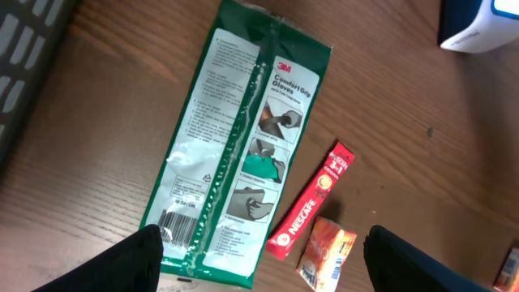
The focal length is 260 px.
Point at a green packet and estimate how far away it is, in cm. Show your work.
Pixel: (262, 66)
Opposite edges: (176, 128), (290, 167)
Size in the image = √((290 - 176)² + (167 - 128)²) = 120 px
Physical size ≈ 13.1 cm
Depth = focal length × physical size / size in the image = 260 × 13.1 / 120 = 28.4 cm
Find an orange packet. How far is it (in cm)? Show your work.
Pixel: (330, 242)
Opposite edges: (305, 249), (342, 263)
Size in the image = √((342 - 305)² + (263 - 249)²) = 40 px
Physical size ≈ 4.6 cm
Depth = focal length × physical size / size in the image = 260 × 4.6 / 40 = 29.9 cm
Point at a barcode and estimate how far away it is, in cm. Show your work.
Pixel: (177, 224)
Opposite edges: (158, 223), (192, 234)
Size in the image = √((192 - 158)² + (234 - 223)²) = 36 px
Physical size ≈ 3.6 cm
Depth = focal length × physical size / size in the image = 260 × 3.6 / 36 = 26.0 cm
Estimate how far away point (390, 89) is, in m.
0.352
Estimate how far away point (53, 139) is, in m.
0.246
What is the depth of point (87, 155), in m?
0.255
